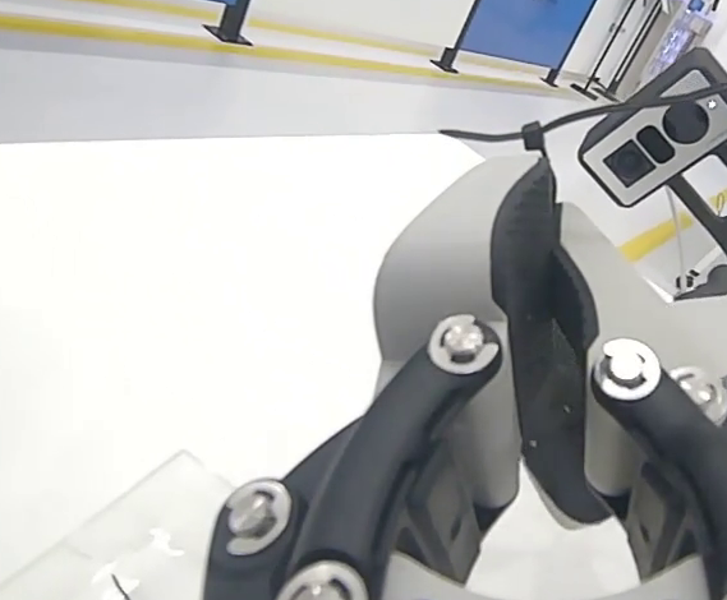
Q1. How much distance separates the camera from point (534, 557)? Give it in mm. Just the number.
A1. 316

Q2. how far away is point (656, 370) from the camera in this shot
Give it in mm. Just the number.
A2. 83

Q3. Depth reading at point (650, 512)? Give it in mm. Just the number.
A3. 81

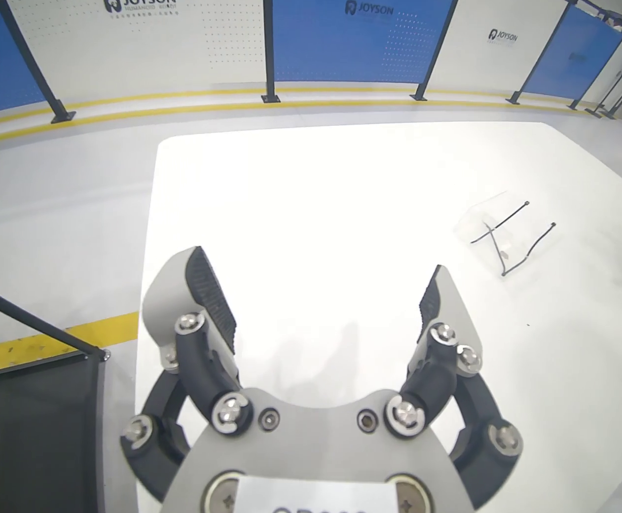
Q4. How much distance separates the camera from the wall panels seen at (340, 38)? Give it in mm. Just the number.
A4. 1684

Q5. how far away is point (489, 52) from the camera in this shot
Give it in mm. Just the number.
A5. 2024

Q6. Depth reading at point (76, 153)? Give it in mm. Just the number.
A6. 1364

